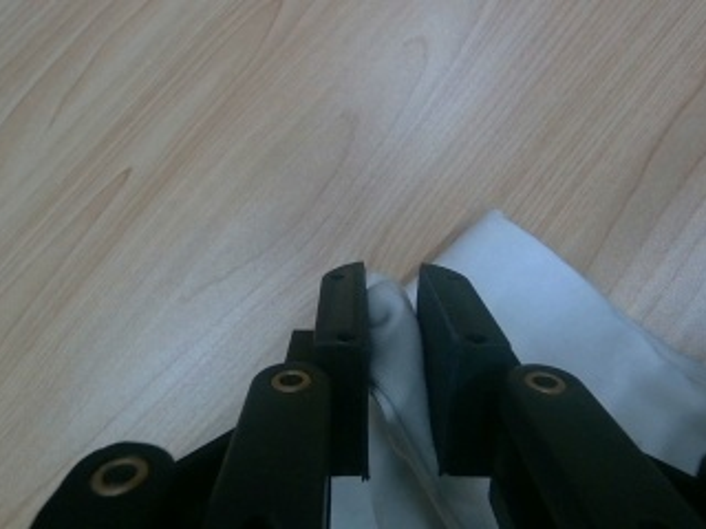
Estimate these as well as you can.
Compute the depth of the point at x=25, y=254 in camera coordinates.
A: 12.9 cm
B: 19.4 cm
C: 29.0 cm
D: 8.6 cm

B

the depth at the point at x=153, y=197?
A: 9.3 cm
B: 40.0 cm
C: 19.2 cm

C

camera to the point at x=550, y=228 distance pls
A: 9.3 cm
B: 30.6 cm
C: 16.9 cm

C

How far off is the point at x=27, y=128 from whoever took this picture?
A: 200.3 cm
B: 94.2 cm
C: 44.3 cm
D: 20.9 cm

D

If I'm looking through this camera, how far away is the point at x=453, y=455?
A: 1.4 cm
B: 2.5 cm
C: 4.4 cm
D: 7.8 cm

D

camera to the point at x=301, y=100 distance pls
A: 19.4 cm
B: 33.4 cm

A

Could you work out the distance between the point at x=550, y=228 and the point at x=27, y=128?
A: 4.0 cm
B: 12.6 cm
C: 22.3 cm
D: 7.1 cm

C

